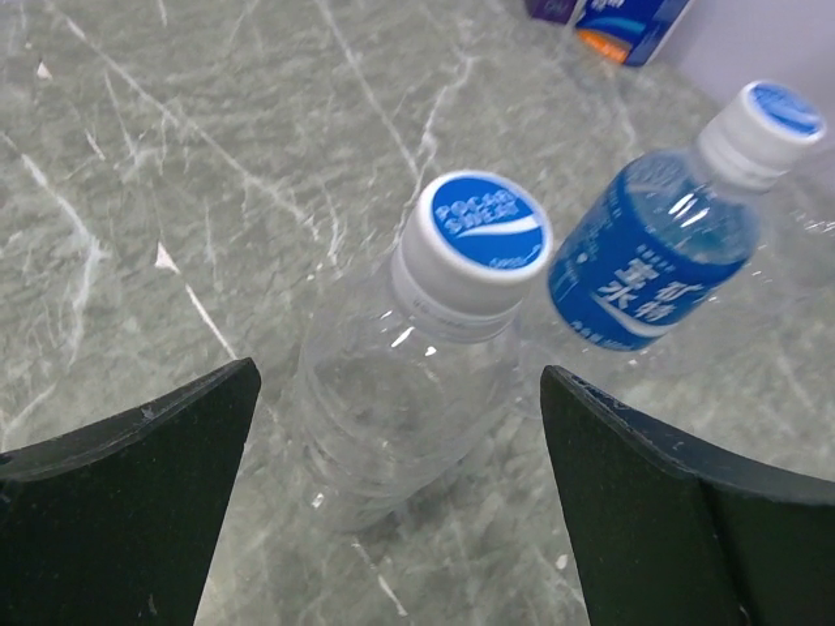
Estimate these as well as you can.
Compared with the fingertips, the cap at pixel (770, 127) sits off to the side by 117 millimeters to the right.
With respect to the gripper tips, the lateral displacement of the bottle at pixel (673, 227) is 100 millimeters to the right.
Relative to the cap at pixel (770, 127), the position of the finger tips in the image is lower.
